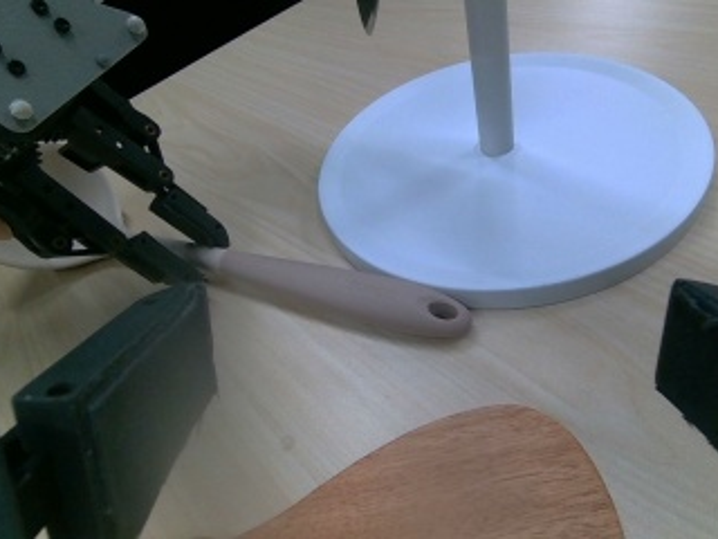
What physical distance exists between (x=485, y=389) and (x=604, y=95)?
0.634 feet

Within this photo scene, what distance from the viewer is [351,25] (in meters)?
0.469

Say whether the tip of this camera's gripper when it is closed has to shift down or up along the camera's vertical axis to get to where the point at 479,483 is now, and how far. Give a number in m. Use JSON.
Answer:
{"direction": "down", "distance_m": 0.064}

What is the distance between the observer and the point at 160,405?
73 mm

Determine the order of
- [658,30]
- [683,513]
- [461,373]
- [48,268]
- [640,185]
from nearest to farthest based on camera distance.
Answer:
1. [683,513]
2. [461,373]
3. [640,185]
4. [48,268]
5. [658,30]

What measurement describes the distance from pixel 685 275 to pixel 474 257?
0.290ft

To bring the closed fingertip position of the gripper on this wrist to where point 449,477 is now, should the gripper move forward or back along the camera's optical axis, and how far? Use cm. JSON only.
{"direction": "forward", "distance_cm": 5.0}

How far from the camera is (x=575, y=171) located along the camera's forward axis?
23.8 cm

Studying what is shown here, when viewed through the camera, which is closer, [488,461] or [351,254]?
[488,461]

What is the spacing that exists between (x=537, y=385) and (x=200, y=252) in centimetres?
18.2

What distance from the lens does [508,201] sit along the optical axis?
238 millimetres

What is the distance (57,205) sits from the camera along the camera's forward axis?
211mm

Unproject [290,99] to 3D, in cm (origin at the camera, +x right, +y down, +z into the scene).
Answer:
(-5.4, -13.6, 39.6)

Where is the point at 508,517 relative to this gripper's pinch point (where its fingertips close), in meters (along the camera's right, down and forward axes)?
(0.030, 0.071, 0.037)

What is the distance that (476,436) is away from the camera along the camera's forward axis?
0.168 metres

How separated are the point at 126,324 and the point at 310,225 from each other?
0.211 m

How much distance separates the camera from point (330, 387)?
208 mm

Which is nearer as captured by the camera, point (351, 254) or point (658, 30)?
point (351, 254)

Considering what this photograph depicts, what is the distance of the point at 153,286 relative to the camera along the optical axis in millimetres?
285

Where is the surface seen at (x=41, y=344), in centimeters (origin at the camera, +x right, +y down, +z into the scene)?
(-17.3, 4.1, 27.6)

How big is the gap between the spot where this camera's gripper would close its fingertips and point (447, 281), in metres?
0.105

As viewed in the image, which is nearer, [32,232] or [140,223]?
[32,232]

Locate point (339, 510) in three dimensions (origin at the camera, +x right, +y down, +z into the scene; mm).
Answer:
(-6, 81, 165)

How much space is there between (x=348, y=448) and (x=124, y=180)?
0.940 ft

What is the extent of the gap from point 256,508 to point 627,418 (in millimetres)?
137

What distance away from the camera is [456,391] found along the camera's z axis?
0.190 meters

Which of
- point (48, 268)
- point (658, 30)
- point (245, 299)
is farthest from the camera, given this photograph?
point (658, 30)
